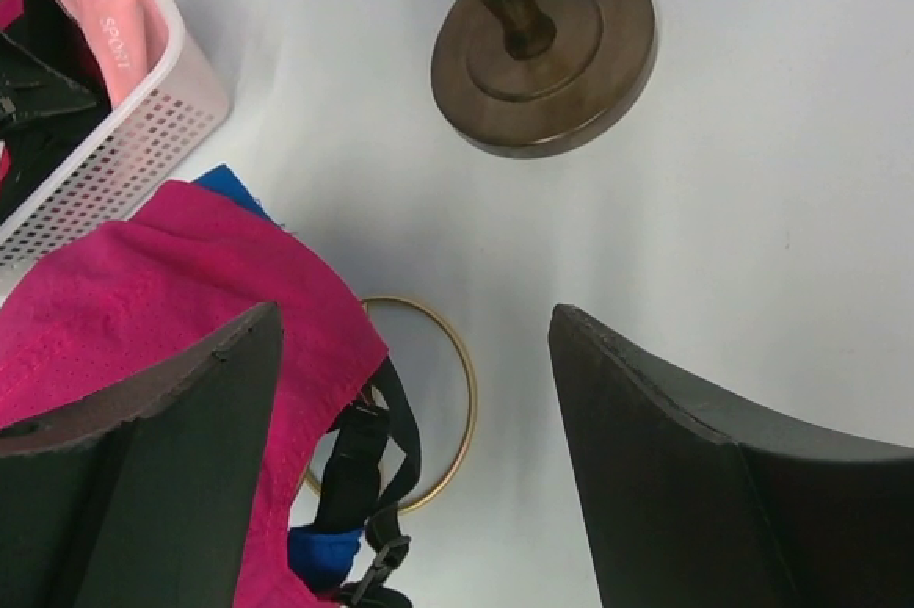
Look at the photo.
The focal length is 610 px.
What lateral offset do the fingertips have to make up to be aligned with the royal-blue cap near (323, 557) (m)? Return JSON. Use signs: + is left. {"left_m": 0.03}
